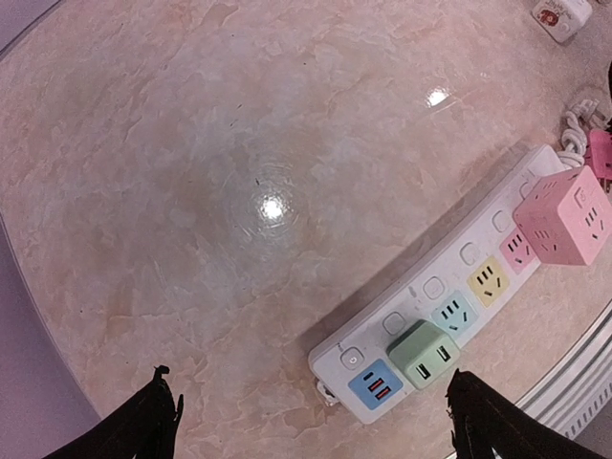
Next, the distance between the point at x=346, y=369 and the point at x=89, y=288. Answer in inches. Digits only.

9.7

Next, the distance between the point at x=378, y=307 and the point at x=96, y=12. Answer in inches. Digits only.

17.6

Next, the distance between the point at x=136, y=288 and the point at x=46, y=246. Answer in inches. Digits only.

4.7

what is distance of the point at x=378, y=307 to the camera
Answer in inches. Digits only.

9.8

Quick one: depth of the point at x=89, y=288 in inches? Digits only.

10.8

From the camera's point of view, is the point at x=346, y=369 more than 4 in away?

yes

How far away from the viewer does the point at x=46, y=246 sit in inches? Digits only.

10.9

